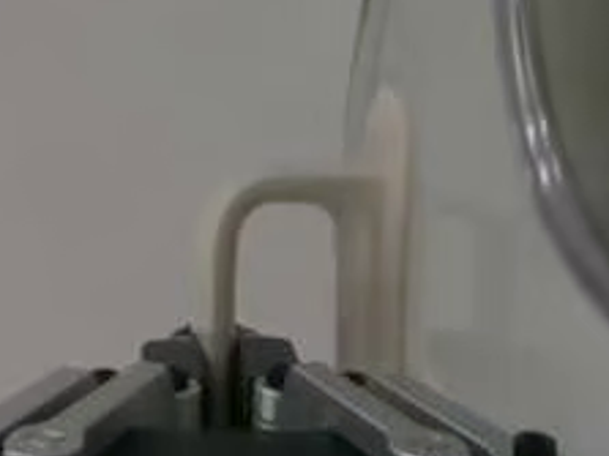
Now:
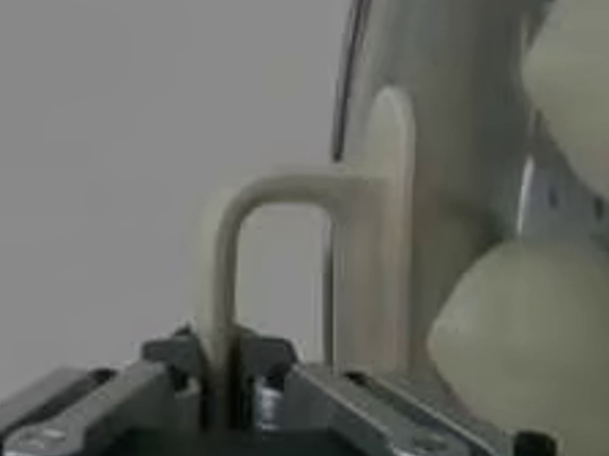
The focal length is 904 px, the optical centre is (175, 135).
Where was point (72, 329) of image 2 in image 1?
[210, 93]
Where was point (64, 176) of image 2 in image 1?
out of view
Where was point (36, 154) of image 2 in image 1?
out of view
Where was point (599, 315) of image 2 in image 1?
out of view
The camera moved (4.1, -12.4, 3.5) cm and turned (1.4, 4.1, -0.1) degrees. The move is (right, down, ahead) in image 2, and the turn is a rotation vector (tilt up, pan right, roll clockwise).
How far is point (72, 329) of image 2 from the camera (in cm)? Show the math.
Same point in image 1: (210, 93)
Lens distortion: small
Corrected for the turn = (210, 93) rotated by (-1.4, -4.1, 0.1) degrees = (145, 115)
Parallax in y = 115 − 329 = -214 px
Pixels from centre = 115 − 135 = -20 px
Depth = (focal length × move down − pixels from centre × move ahead) / parallax = (904 × (-12.4) − (-20) × 3.5) / (-214) = (-11209.6 − (-70)) / (-214) = -11139.6 / (-214) = 52.1 cm
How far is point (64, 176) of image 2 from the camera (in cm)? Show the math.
Same point in image 1: out of view, so can't triangulate
Estimated depth ≈ 51.9 cm
